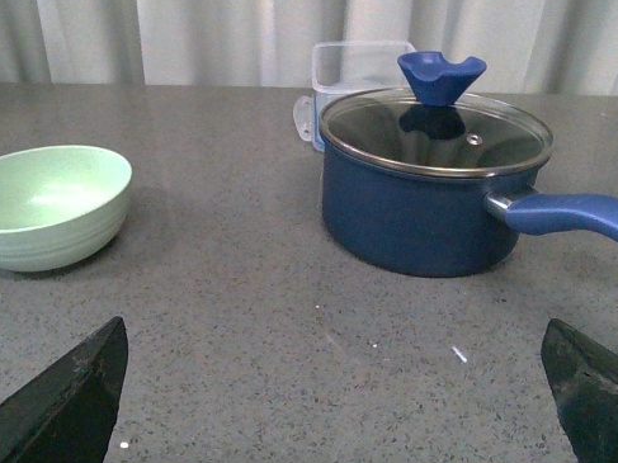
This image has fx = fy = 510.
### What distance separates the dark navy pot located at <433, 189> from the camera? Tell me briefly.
It's about 33.0 centimeters away.

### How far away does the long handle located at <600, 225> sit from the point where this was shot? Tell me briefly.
It's 27.4 centimeters away.

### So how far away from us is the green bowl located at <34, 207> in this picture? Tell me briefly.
Close to 41.6 centimeters.

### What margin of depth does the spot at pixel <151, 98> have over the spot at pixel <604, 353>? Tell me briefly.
It's 62.6 centimeters farther away.

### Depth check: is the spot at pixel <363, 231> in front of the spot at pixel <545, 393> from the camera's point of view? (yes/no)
No.

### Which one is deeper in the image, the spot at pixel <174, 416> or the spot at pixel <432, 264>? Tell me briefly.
The spot at pixel <432, 264> is further.

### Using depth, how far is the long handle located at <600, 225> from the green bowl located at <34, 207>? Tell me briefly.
Close to 41.3 centimeters.

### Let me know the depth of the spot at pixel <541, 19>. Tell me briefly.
Estimated at 72.2 centimeters.

